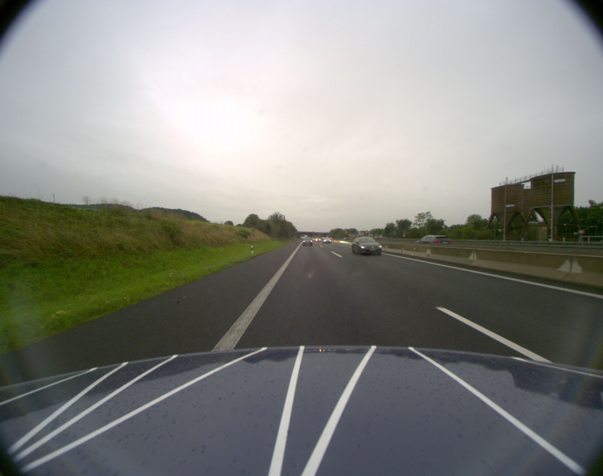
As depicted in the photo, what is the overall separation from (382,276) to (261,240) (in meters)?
35.2

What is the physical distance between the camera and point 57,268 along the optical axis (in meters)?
7.23

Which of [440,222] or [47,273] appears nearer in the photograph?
[47,273]

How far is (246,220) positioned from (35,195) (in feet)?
144

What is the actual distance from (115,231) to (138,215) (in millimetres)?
3774

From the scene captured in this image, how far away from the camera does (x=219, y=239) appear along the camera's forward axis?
74.1ft

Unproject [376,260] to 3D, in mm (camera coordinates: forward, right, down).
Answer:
(14097, 4879, 1327)

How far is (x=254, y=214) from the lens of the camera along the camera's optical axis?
175ft

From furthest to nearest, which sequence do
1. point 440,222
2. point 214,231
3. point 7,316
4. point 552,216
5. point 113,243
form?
1. point 440,222
2. point 552,216
3. point 214,231
4. point 113,243
5. point 7,316

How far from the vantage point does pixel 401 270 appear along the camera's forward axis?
31.7 ft

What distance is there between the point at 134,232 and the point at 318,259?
37.9 ft

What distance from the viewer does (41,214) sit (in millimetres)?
9182

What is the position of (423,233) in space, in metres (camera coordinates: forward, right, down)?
(78.76, 44.74, -2.65)

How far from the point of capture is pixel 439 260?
39.5ft

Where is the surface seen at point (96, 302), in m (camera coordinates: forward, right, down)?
(5.40, -5.27, 1.58)

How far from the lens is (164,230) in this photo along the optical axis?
15063 millimetres

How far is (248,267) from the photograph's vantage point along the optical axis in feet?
41.6

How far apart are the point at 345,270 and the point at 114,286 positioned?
9.33m

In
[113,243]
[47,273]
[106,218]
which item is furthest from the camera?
[106,218]

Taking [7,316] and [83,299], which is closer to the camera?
[7,316]

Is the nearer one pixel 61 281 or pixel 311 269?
pixel 61 281

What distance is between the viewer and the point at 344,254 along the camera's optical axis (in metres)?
18.9

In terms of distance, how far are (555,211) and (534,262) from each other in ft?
196
